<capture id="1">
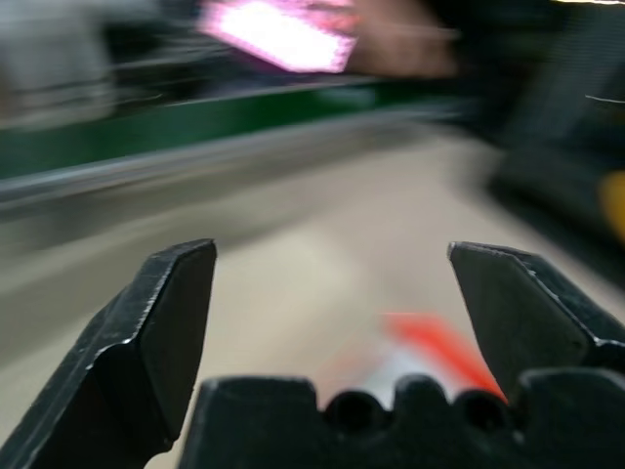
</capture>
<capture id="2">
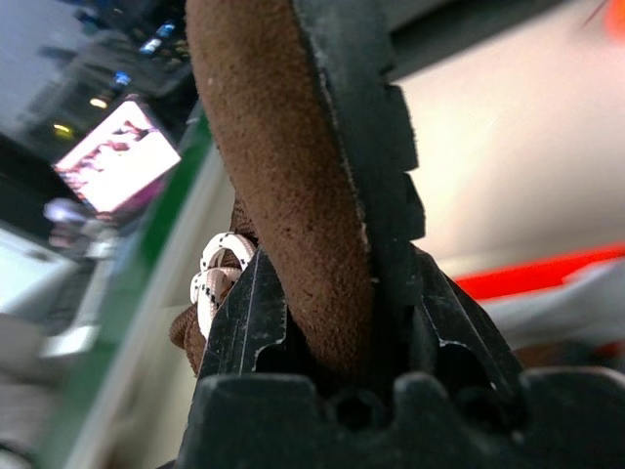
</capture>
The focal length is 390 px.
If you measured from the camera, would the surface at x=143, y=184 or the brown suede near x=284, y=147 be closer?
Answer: Closer: the brown suede near x=284, y=147
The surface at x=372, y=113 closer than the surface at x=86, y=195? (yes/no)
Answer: Yes.
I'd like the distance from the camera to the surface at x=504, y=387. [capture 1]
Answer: Roughly 8.0cm from the viewpoint.
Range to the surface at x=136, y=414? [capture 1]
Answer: Roughly 6.3cm.
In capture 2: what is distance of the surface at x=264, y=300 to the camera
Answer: Roughly 6.7cm.
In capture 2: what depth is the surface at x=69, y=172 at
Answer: That's 80.1cm.
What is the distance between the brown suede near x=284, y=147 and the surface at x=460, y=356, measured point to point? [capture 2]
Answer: approx 4.3cm
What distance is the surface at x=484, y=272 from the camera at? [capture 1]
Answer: The depth is 8.8cm.
